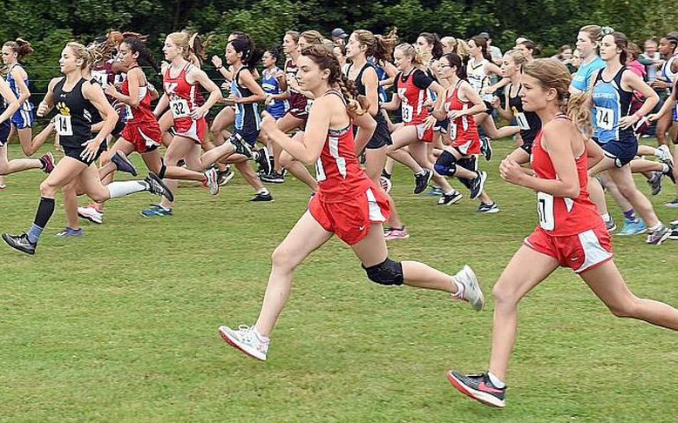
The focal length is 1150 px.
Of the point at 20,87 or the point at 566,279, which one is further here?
the point at 20,87

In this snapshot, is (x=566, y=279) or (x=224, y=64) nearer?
(x=566, y=279)

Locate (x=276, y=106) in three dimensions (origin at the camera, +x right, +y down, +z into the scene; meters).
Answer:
(-0.85, -1.44, 15.75)

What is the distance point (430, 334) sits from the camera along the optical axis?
724 centimetres

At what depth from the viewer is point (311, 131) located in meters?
6.31

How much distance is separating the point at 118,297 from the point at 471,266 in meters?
3.00

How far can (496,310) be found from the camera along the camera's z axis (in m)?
5.78

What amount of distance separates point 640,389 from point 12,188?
1049 cm

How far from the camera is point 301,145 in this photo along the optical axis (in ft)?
20.5

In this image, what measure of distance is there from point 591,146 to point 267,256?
438 cm

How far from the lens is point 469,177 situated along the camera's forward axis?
1294 cm

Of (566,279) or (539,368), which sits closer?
(539,368)

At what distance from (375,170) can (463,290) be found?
146 inches

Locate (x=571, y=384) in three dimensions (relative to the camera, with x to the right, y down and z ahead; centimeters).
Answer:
(124, 93, 618)

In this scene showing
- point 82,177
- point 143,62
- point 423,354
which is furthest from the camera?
point 143,62

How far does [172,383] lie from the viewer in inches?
243

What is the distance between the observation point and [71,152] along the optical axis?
9913mm

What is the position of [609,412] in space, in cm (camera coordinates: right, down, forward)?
(134, 100, 571)

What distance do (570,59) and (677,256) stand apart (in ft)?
38.3

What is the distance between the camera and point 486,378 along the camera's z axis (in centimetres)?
568

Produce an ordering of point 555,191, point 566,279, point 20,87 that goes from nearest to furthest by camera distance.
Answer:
point 555,191, point 566,279, point 20,87

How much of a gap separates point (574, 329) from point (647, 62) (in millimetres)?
15038

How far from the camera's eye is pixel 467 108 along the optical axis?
12.9m
